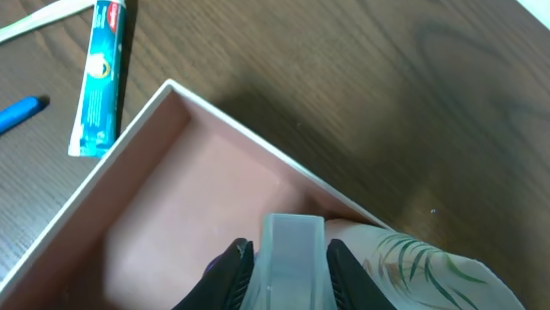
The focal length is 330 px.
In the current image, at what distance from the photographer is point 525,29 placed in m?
0.322

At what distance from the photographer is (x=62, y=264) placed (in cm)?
20.6

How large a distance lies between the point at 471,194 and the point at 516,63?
14.5cm

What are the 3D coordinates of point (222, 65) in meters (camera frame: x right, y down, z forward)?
(-0.045, -0.077, 0.281)

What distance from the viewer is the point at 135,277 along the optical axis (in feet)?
0.830

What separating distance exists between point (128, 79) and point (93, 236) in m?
0.125

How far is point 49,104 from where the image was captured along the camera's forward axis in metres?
0.261

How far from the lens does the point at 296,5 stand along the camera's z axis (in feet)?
0.969

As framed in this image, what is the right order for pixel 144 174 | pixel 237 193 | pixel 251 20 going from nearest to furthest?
pixel 144 174 < pixel 237 193 < pixel 251 20

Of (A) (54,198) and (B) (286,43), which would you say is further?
(B) (286,43)

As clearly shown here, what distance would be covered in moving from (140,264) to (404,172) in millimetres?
233

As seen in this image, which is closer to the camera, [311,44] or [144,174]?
[144,174]

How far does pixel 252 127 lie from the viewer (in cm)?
27.7

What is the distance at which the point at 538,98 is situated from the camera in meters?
0.314

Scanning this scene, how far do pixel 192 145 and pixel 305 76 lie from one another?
11.5cm

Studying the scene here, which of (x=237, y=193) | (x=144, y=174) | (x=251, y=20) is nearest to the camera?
(x=144, y=174)

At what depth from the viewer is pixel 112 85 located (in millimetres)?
256

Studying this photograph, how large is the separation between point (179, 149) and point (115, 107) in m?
0.059

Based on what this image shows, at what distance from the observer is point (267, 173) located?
0.272 metres

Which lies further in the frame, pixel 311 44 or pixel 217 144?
pixel 311 44

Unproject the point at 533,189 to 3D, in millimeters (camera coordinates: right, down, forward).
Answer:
(249, 33, 303)

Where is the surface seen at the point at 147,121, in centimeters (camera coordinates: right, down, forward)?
(-7.1, -1.9, 18.5)

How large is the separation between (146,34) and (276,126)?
0.443 feet
